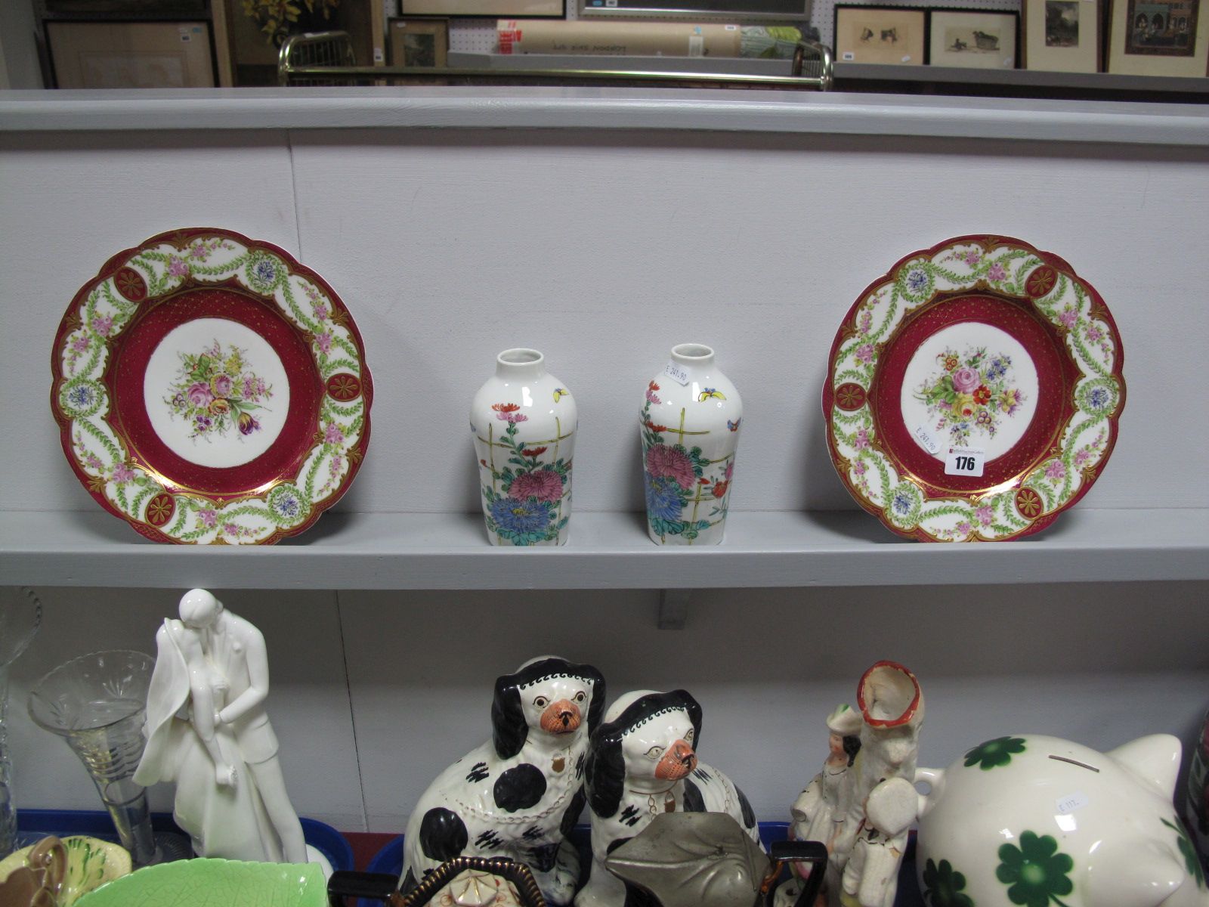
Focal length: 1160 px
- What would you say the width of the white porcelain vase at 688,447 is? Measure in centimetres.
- 7.3 cm
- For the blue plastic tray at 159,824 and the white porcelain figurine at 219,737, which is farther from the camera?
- the blue plastic tray
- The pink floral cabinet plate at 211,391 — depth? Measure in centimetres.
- 92.3 cm
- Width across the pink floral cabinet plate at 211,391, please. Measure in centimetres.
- 24.5 cm
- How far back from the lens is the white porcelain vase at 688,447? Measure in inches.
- 34.9 in
